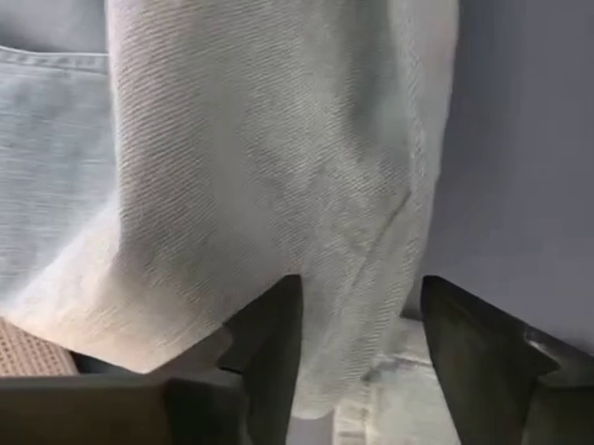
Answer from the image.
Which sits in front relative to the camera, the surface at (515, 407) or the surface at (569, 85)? the surface at (515, 407)
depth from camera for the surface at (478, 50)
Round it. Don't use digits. fourteen centimetres
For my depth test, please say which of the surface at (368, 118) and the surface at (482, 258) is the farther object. the surface at (482, 258)
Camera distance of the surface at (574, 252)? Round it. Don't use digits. thirteen centimetres
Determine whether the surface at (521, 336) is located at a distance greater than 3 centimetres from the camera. yes
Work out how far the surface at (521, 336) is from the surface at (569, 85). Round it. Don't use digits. ten centimetres
